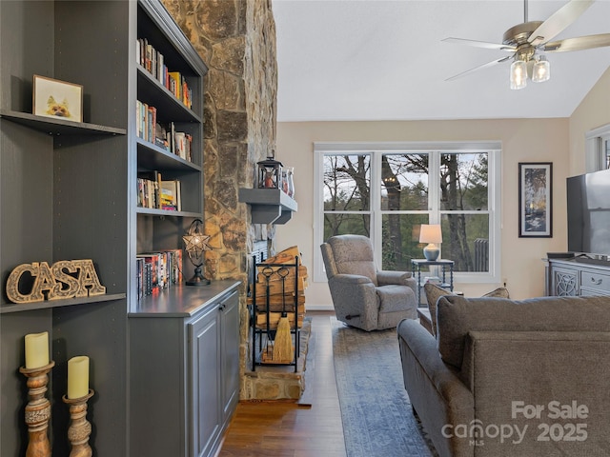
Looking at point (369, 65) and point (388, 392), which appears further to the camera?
point (369, 65)

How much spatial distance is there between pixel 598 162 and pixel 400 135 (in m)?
2.52

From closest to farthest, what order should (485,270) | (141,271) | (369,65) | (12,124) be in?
(12,124) → (141,271) → (369,65) → (485,270)

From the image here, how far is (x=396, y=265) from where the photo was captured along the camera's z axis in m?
5.59

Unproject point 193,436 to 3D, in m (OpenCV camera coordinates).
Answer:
(-0.49, 0.92, 1.64)

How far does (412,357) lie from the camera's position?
211cm

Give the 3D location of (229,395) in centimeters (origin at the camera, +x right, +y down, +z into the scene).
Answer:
(-46, 102, 228)

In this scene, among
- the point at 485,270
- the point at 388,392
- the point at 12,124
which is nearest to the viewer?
the point at 12,124

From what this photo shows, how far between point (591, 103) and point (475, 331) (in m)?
5.00

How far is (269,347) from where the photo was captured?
291 centimetres

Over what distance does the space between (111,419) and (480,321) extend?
1560mm

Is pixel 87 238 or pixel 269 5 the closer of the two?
pixel 87 238

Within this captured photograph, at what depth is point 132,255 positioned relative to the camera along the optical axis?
1647 mm

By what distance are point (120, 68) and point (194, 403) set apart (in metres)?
1.51

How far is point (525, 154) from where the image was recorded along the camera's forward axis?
5355 mm

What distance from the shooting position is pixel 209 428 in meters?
1.85

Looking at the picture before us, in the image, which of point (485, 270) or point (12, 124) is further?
point (485, 270)

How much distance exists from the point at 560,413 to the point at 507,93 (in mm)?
4546

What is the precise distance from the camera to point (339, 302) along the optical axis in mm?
4480

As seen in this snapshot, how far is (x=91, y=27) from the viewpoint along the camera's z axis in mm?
1624

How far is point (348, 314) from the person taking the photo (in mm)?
4395

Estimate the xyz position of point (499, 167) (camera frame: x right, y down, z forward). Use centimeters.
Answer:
(282, -89, 538)

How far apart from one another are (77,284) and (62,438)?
2.17 ft
